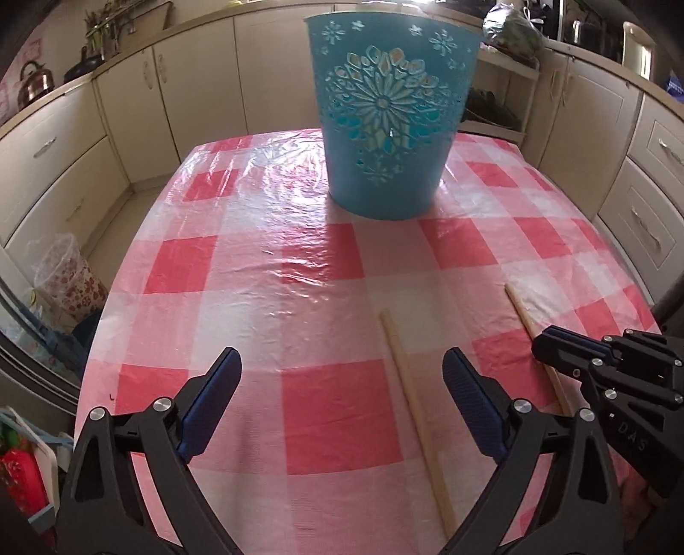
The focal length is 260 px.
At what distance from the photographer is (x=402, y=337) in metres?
0.144

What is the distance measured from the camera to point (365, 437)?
4.26 inches

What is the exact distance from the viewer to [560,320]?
0.473 ft

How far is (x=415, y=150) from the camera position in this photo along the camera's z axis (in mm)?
158

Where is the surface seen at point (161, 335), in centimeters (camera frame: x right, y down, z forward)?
(-11.5, 3.7, 13.7)

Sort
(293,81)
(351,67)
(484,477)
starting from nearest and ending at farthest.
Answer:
1. (484,477)
2. (351,67)
3. (293,81)

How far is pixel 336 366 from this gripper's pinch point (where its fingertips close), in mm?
13

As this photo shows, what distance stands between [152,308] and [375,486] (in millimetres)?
175

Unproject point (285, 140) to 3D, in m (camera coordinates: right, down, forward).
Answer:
(-0.073, -0.184, 0.315)

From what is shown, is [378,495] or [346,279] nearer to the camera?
[378,495]

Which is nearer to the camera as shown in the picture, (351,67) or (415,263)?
(351,67)

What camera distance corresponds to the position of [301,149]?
0.968 ft

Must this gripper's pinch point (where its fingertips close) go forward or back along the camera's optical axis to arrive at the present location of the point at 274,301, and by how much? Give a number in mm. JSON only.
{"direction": "forward", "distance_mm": 28}

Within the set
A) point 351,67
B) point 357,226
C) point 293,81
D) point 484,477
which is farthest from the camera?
point 293,81

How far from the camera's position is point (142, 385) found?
4.48 inches

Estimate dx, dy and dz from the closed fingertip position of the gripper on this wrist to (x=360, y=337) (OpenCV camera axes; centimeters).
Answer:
(1.1, -0.1, 1.4)

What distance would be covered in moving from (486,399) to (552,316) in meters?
0.133

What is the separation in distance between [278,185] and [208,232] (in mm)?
86

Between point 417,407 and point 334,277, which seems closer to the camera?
point 417,407

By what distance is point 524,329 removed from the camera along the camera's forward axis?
14.3 centimetres

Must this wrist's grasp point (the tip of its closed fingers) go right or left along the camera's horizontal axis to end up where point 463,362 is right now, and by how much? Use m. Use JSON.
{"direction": "right", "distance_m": 0.050}

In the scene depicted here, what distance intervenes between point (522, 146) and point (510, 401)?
112.9 centimetres

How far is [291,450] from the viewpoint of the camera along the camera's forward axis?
0.103m

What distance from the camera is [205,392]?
0.077 metres

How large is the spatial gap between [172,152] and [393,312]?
129.4 centimetres

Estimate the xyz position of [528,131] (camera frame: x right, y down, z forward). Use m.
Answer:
(0.734, -0.569, 0.712)

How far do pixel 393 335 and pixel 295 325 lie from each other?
57 millimetres
